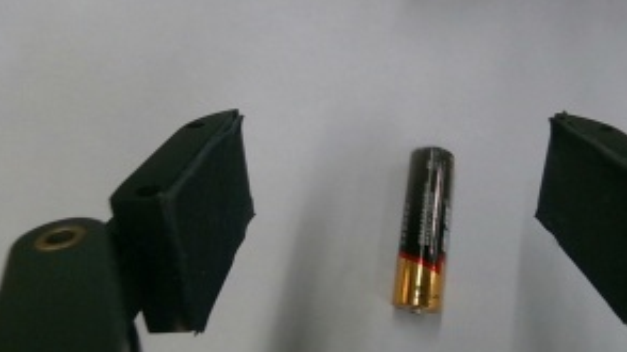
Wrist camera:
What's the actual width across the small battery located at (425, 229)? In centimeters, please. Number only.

1.3

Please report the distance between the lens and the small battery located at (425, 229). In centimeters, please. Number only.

13.4

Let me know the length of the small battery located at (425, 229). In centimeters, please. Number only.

4.9

